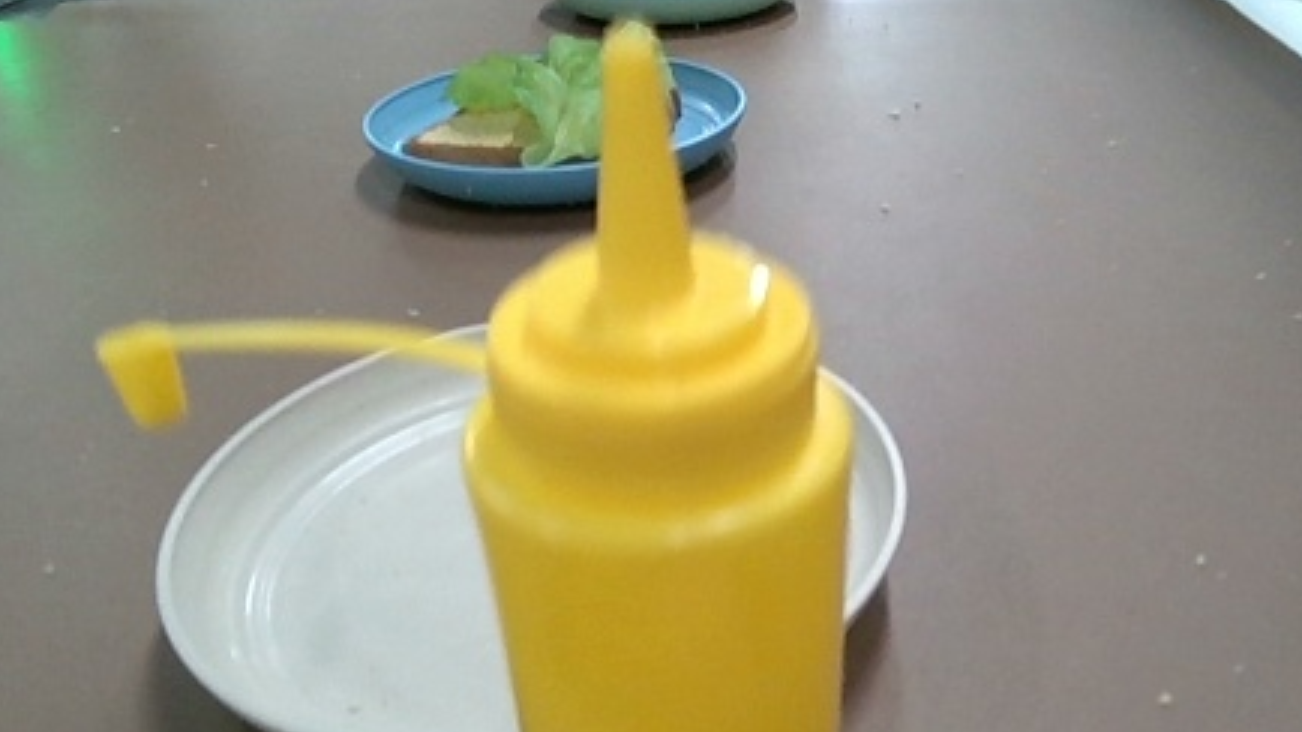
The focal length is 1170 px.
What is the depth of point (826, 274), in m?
0.49
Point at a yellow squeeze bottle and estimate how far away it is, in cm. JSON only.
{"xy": [658, 436], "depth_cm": 12.1}
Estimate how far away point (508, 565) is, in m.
0.13
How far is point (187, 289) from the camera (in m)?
0.49
